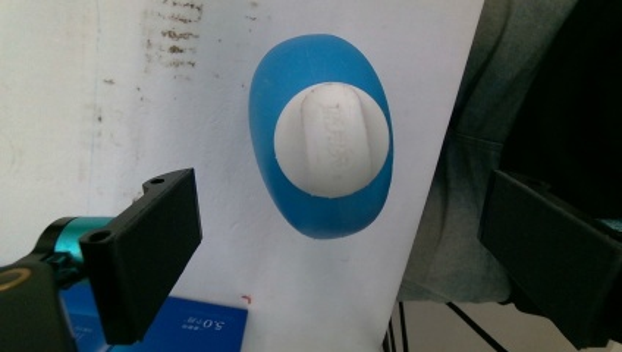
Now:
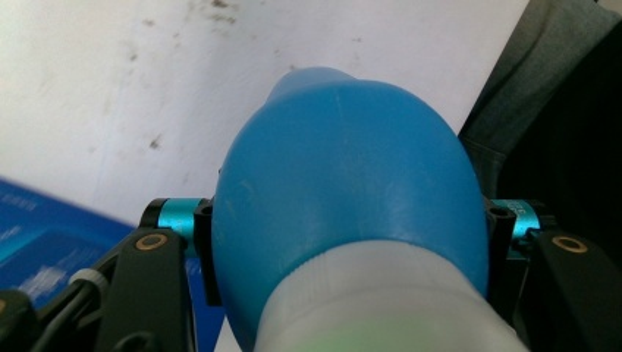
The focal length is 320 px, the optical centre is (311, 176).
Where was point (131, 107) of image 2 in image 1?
[106, 169]
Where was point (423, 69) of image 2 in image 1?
[395, 75]
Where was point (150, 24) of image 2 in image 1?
[110, 83]
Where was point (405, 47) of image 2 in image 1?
[372, 56]
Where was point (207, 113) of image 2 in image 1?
[184, 161]
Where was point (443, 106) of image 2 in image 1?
[424, 108]
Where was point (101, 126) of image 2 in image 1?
[79, 194]
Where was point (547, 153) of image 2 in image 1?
[543, 133]
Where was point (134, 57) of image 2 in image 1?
[100, 119]
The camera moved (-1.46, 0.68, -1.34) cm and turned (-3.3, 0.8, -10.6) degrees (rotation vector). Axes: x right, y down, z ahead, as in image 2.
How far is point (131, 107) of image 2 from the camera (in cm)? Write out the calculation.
Match in image 1: (106, 169)
Lens distortion: small
Corrected for the turn = (106, 169) rotated by (3.3, -0.8, 10.6) degrees = (105, 112)
Parallax in x = 105 - 131 = -26 px
Pixels from centre = 105 - 311 = -206 px
Depth = (focal length × move right - pixels from centre × move ahead) / parallax = (320 × (-1.46) - (-206) × (-1.34)) / (-26) = (-467.2 - 276.04) / (-26) = -743.24 / (-26) = 28.6 cm
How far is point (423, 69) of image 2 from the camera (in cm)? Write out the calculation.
Match in image 1: (395, 75)
Lens distortion: small
Corrected for the turn = (395, 75) rotated by (3.3, -0.8, 10.6) degrees = (411, 72)
Parallax in x = 411 - 423 = -12 px
Pixels from centre = 411 - 311 = 100 px
Depth = (focal length × move right - pixels from centre × move ahead) / parallax = (320 × (-1.46) - 100 × (-1.34)) / (-12) = (-467.2 - (-134)) / (-12) = -333.2 / (-12) = 27.8 cm
